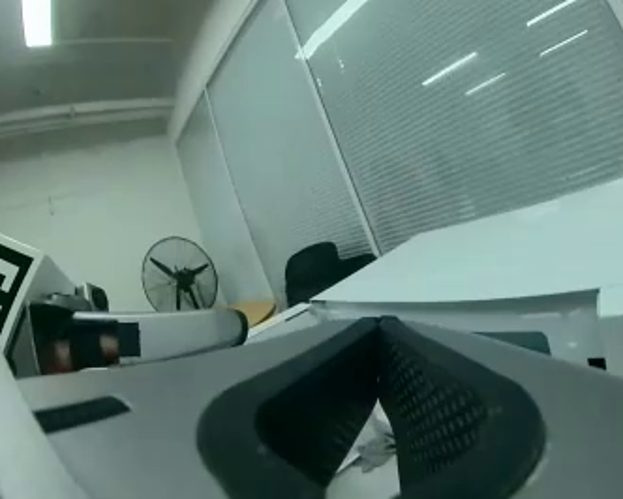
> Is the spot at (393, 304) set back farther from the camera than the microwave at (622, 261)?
yes
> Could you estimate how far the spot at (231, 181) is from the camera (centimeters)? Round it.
196
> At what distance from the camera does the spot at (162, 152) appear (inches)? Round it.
109
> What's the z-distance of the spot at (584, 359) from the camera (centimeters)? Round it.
13
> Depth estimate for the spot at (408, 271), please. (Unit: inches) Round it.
13
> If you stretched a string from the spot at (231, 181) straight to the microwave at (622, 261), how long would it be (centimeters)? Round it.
204
